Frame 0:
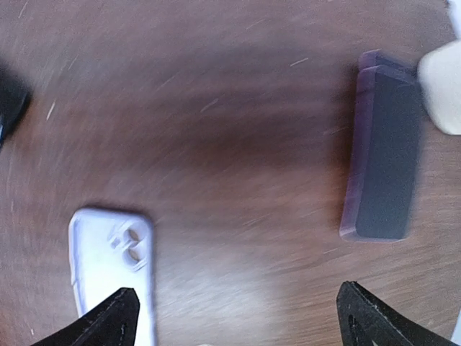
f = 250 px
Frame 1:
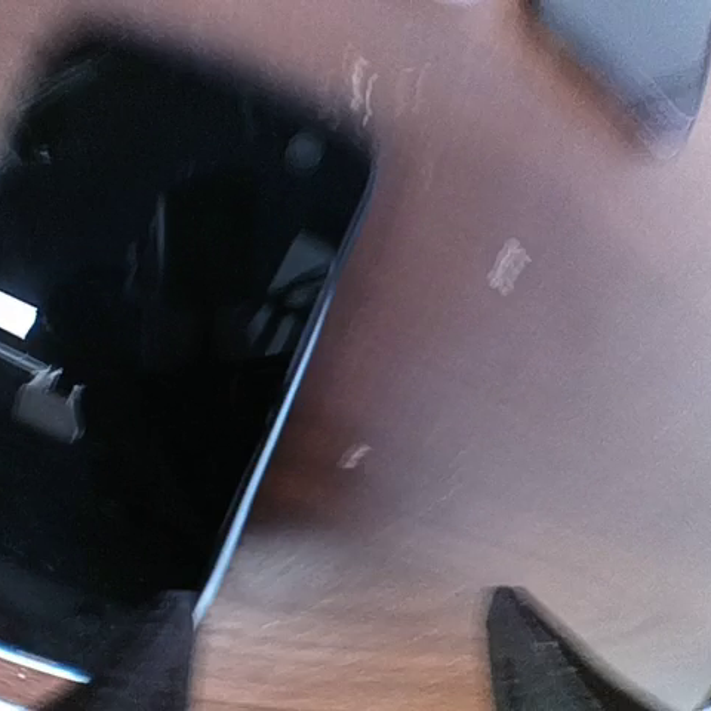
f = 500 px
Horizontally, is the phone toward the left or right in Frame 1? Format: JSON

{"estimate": "left"}

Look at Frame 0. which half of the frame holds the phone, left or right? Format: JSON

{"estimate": "left"}

